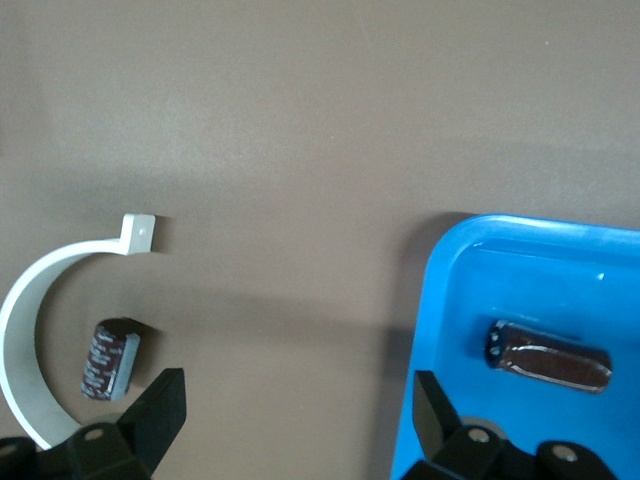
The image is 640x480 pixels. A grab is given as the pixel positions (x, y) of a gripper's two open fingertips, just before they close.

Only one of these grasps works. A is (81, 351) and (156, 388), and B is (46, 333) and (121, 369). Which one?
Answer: A

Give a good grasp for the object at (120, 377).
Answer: [[85, 345], [159, 368]]

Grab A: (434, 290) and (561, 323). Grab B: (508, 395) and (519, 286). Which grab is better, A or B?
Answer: B

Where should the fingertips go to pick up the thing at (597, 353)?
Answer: [[526, 384], [549, 310]]

